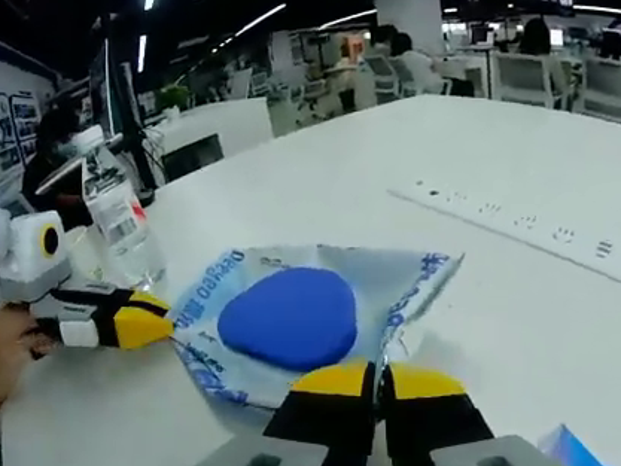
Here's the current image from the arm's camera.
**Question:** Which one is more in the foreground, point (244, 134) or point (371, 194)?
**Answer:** point (371, 194)

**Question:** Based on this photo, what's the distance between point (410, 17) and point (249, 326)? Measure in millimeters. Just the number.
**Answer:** 5835

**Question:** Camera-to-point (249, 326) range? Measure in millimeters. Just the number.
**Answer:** 191

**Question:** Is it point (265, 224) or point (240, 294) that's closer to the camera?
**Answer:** point (240, 294)

